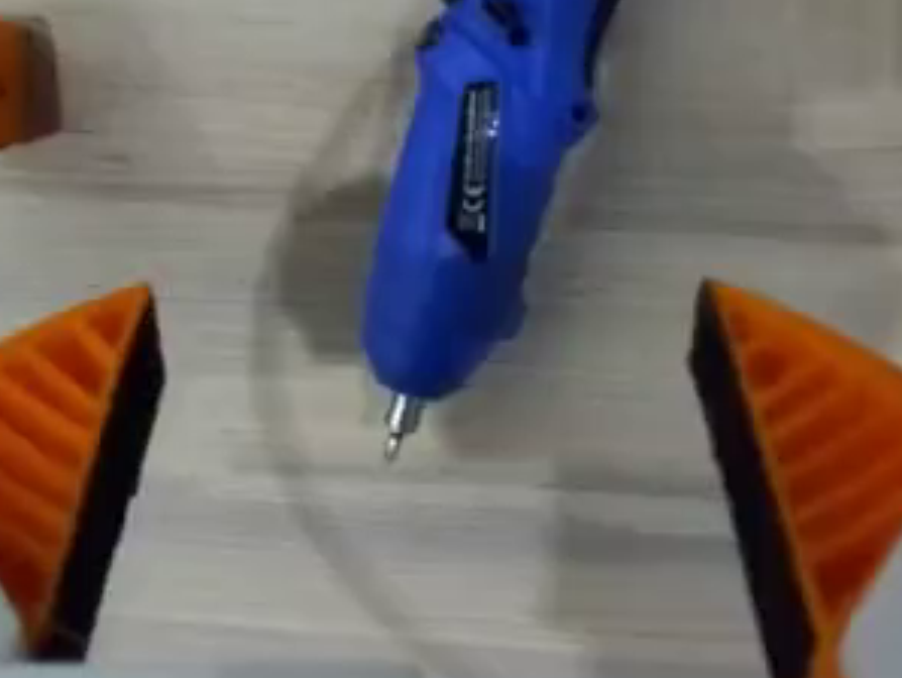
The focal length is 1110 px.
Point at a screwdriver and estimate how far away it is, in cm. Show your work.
Location: (497, 95)
Endpoints: (416, 67), (592, 111)
Size in the image = √((592 − 416)² + (111 − 67)²) = 181 px
Real size ≈ 5.2 cm
Depth = focal length × real size / size in the image = 1110 × 5.2 / 181 = 31.9 cm
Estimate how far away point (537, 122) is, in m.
0.314
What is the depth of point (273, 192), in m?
0.360
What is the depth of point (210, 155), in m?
0.359
